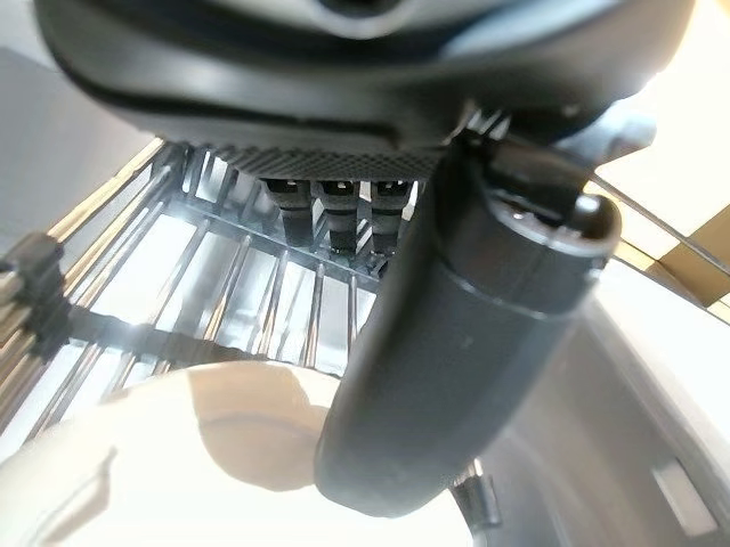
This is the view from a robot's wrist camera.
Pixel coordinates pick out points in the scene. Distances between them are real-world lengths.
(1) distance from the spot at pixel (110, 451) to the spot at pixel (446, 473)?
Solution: 125 millimetres
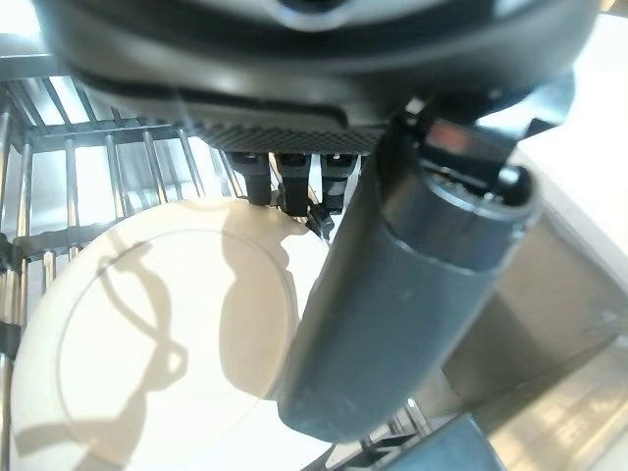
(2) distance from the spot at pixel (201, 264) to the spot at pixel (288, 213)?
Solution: 53 millimetres
